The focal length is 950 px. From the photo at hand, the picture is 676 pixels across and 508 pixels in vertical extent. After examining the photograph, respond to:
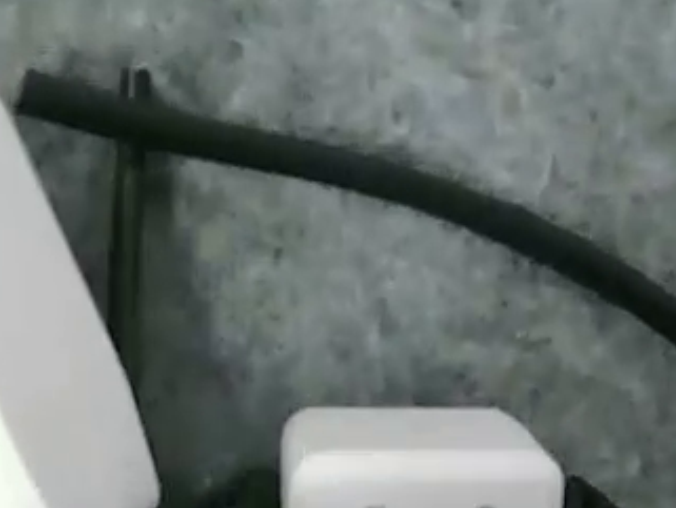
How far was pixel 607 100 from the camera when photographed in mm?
130

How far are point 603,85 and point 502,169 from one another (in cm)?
1.8

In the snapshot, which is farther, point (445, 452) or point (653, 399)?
point (653, 399)

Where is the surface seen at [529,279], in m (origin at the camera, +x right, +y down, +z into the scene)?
(0.026, 0.003, 0.127)

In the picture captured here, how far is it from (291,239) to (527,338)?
34 mm

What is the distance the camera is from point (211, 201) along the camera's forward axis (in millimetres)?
122

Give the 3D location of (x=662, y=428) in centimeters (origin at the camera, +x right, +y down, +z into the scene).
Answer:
(4.4, 2.4, 12.8)

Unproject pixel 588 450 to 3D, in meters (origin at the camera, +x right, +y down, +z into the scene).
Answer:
(0.034, 0.026, 0.126)

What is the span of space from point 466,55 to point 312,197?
28 mm

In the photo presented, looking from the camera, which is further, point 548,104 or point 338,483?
point 548,104

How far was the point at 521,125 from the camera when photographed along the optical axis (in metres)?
0.128

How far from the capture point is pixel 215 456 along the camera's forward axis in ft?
0.393

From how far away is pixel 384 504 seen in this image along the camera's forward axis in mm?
95

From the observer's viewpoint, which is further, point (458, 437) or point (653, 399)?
point (653, 399)

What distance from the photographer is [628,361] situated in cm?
12.8

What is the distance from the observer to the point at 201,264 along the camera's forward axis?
0.398 ft

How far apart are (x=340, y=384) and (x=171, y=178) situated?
0.034 meters

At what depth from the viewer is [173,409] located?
12.0cm

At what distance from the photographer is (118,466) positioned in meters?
0.098

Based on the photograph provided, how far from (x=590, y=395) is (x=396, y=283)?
0.031 metres

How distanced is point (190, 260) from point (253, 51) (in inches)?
1.09
